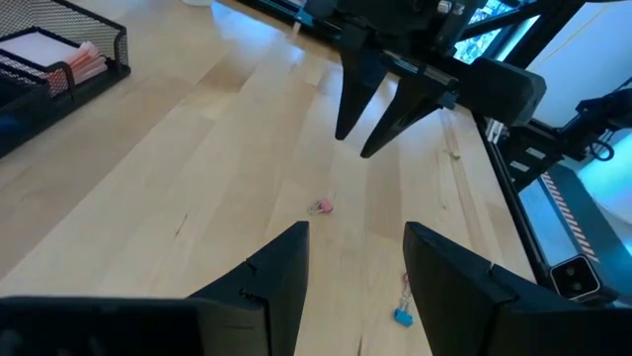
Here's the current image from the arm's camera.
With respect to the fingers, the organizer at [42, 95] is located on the left.
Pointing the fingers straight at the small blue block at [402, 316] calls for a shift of 2.5 inches right and 6.0 inches down.
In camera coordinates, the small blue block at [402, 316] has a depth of 11.1 inches.
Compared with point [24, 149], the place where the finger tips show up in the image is lower.
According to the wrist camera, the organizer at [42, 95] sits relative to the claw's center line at 1.3 inches up.
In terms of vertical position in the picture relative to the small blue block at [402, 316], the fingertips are further up.
